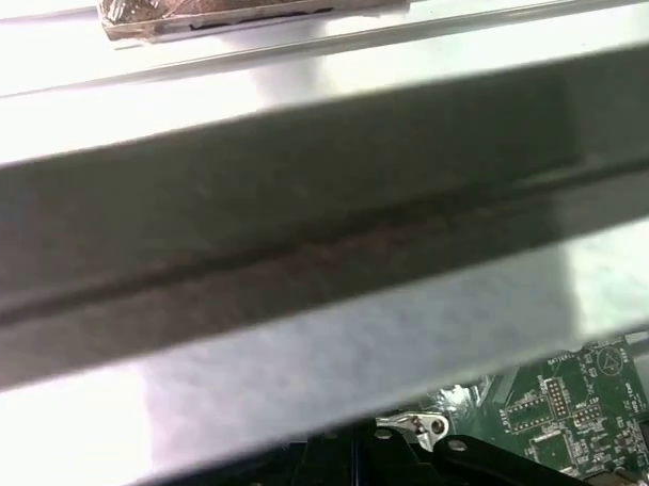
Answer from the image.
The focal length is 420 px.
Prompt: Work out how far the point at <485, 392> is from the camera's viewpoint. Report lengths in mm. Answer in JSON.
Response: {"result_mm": 178}

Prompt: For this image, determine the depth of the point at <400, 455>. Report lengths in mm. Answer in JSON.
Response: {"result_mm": 97}

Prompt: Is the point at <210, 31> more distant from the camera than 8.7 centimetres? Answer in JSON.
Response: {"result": true}

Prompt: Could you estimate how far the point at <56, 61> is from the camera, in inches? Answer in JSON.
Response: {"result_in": 8.0}

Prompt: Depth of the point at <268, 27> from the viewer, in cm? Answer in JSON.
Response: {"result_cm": 21.8}

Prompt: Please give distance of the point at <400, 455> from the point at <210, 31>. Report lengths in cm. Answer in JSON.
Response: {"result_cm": 21.0}

